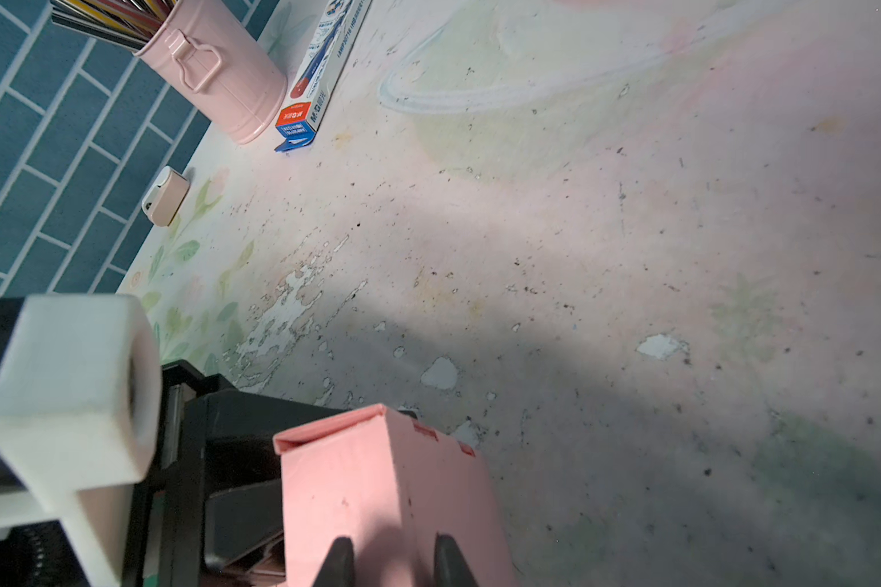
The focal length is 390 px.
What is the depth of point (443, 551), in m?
0.086
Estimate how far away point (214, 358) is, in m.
0.341
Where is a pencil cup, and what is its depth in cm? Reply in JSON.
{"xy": [202, 51], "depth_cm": 35.9}
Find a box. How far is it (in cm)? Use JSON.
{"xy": [313, 82], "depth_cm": 37.1}
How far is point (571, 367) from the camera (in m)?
0.181
